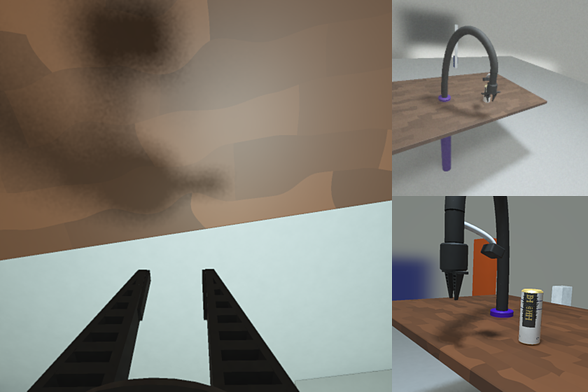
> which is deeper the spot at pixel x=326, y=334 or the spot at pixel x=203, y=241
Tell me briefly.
That would be the spot at pixel x=326, y=334.
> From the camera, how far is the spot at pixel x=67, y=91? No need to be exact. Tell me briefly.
I'd say 194 mm.
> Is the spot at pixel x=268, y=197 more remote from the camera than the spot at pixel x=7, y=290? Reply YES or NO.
NO.
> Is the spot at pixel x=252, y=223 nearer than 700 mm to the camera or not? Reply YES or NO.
NO.
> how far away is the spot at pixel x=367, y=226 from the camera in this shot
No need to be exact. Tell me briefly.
Its depth is about 1185 mm.
